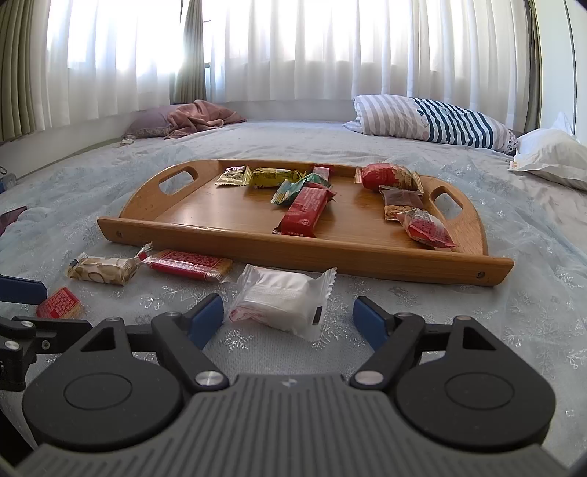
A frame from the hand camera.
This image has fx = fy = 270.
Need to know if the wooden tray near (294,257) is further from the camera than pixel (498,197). No
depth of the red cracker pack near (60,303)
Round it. 14 cm
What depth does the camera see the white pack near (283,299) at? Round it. 14 cm
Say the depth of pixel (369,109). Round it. 111 cm
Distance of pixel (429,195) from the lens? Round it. 32 cm
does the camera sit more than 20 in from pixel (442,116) Yes
